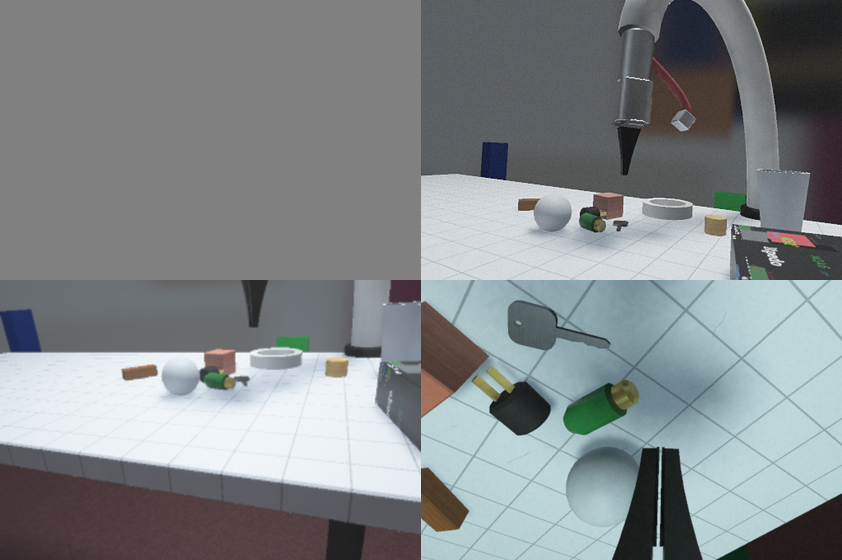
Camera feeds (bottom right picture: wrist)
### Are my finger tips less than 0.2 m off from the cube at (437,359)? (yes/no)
Yes.

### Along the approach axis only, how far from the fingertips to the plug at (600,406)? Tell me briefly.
Still 0.070 m.

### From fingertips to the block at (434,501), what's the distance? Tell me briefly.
The block at (434,501) is 0.241 m away.

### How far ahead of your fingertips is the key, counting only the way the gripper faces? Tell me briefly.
0.085 m along the approach axis.

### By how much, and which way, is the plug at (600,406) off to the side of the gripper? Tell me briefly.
0.039 m left, more or less.

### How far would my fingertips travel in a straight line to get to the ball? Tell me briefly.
That's about 0.098 m.

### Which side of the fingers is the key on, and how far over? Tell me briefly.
Best guess: 0.069 m left.

